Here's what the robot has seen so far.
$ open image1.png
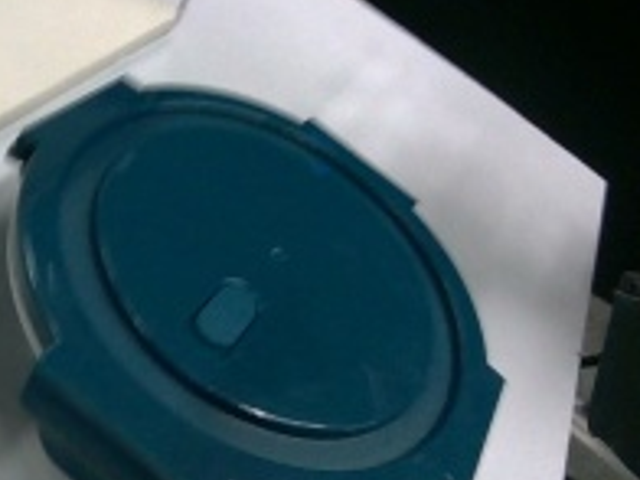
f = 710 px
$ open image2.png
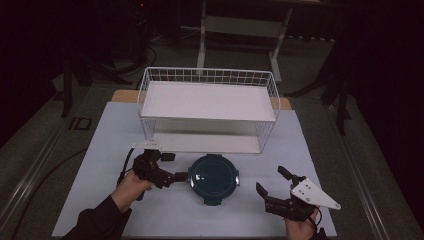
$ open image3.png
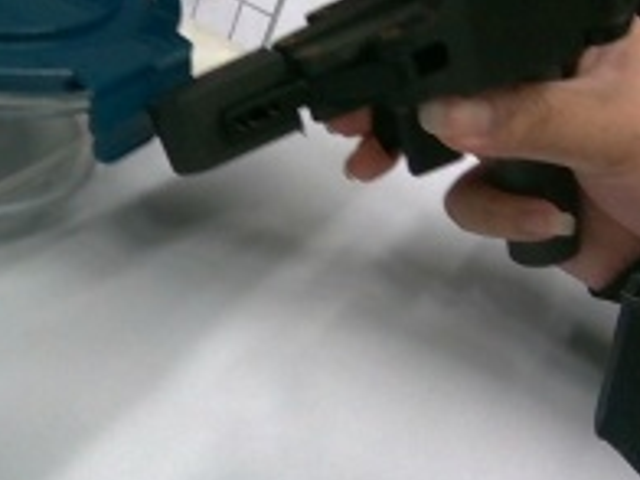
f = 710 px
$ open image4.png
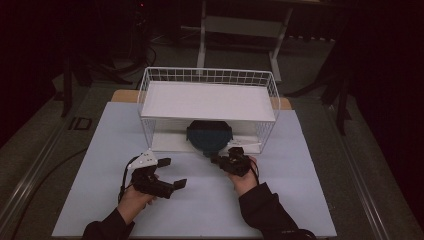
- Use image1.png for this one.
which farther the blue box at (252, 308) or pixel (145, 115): pixel (145, 115)
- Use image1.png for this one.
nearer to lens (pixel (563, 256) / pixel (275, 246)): pixel (275, 246)
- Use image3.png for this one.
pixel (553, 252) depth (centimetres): 27.9
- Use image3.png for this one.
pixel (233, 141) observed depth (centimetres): 21.3
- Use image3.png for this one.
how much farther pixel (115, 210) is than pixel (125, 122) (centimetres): 5.9
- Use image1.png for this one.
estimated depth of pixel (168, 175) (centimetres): 20.4
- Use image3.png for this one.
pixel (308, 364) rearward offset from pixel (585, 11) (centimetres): 4.8
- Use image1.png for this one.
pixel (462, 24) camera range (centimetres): 61.1
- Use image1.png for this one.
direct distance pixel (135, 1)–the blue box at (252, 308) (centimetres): 23.6
